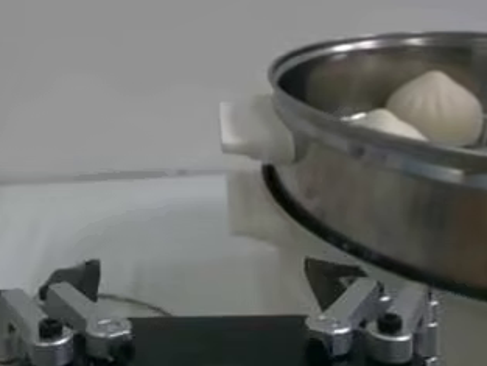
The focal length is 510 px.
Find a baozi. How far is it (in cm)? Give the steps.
Position in the image: (430, 102)
Edge pixels: (405, 84), (478, 136)
Size in pixels = √((478 - 405)² + (136 - 84)²) = 90 px
Physical size ≈ 6.9 cm
Distance from the camera = focal length · physical size / size in pixels = 510 · 6.9 / 90 = 39.1 cm
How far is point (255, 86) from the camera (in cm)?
67.0
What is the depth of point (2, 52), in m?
0.648
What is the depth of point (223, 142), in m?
0.321
